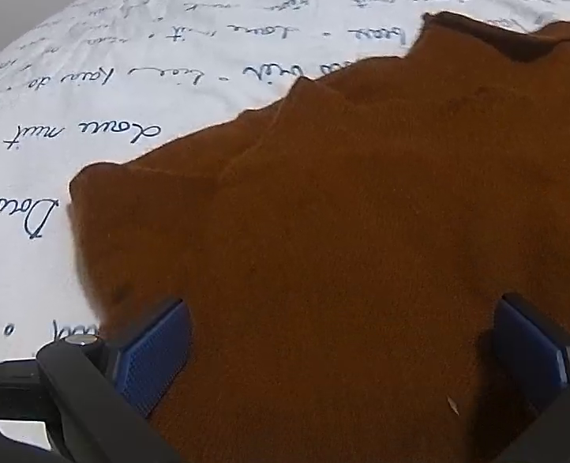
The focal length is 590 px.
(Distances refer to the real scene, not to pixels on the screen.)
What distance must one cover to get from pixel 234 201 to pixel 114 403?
0.151 m

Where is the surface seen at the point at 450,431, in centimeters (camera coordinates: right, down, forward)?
(4.0, 5.0, 13.7)

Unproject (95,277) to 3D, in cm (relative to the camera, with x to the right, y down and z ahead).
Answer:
(-6.8, 1.7, 20.5)

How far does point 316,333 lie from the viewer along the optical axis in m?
0.171

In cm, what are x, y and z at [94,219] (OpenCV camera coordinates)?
(-7.5, -0.4, 22.3)

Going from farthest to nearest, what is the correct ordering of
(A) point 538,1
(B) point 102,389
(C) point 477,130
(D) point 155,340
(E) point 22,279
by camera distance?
(A) point 538,1, (C) point 477,130, (E) point 22,279, (D) point 155,340, (B) point 102,389

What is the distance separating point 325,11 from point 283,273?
11.67 inches

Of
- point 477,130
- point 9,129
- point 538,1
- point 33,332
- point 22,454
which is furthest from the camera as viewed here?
point 538,1

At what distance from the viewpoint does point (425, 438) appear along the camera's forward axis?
0.138m

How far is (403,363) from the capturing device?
155 mm

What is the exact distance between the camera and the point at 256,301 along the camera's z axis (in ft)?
0.601

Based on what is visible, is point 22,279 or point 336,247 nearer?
point 336,247

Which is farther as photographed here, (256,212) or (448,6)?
(448,6)

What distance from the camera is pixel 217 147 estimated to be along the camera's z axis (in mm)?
277

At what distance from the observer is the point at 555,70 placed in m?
0.298

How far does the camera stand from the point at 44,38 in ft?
1.845

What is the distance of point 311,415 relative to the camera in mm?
149

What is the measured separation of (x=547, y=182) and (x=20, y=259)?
21.6cm

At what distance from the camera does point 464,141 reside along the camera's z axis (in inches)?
9.87

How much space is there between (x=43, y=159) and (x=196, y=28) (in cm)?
18.0

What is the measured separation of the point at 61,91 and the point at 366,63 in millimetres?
193

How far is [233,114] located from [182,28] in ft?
0.446
